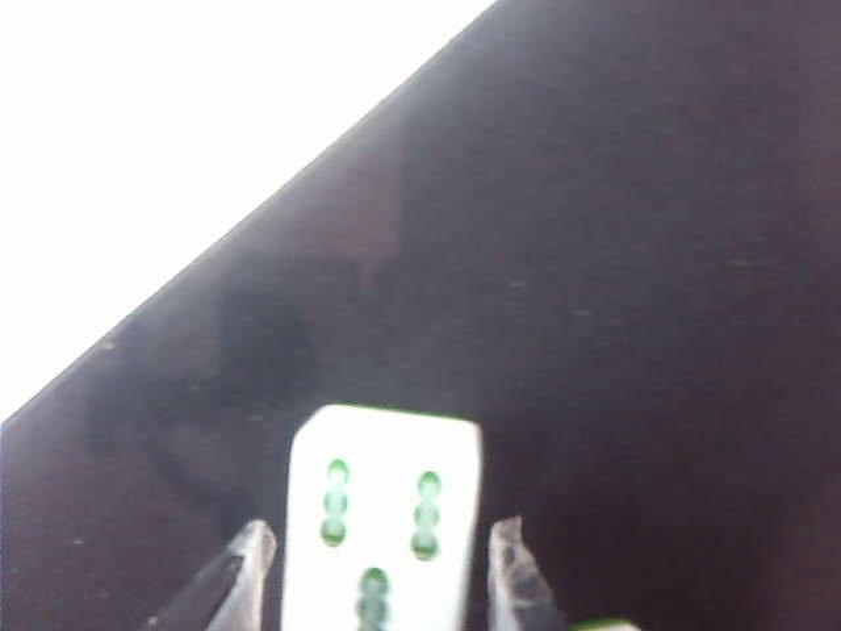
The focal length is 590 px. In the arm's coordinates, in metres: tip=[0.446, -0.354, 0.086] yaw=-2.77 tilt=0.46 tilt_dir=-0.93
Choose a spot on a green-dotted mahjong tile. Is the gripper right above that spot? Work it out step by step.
Green-dotted mahjong tile: at (384, 505)
Spot straight below the gripper: (389, 523)
Error right in the picture ≈ -0.001 m
Error up in the picture ≈ 0.004 m
Picture right, in the arm's axes = (cos(yaw), sin(yaw)) = (cos(-2.77), sin(-2.77)) = (-0.932, -0.363)
Picture up, in the arm's axes = (-sin(yaw), cos(yaw)) = (0.363, -0.932)
Move = error right * picture right + error up * picture up = -0.001 * (-0.932, -0.363) + 0.004 * (0.363, -0.932) = (0.002, -0.003) m
Goal = tip + move = (0.446, -0.354) + (0.002, -0.003) = (0.448, -0.357) m
Length of the move = sqrt(0.002^2 + (-0.003)^2) = 0.004 m
Lined up (within 0.02 m)? 0.004 < 0.02, so yes
